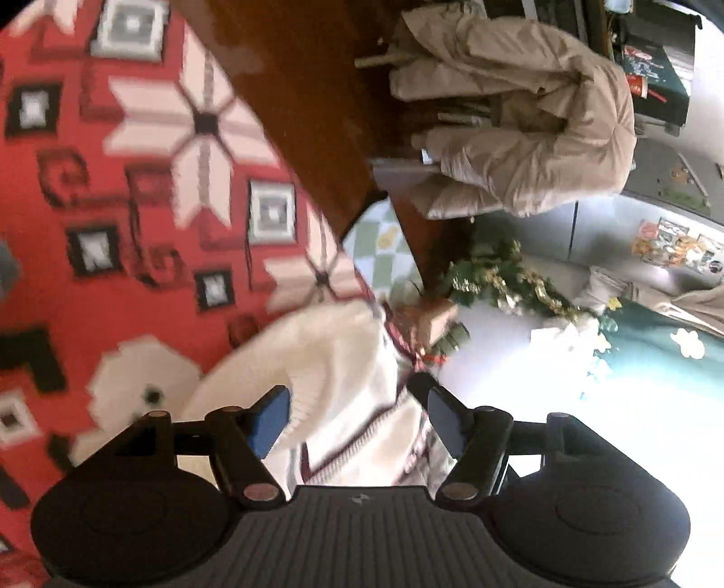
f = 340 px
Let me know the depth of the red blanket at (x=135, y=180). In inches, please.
~4.2 inches

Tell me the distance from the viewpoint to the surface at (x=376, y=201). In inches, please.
~43.5 inches

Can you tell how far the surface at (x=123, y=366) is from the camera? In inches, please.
~4.9 inches

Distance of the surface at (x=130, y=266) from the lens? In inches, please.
~4.6 inches

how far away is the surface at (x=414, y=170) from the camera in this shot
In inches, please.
~39.0 inches

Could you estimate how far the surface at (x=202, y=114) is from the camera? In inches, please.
~4.7 inches

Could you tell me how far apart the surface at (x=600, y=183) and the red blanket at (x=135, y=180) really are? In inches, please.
~31.5 inches

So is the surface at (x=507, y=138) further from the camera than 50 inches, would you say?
no

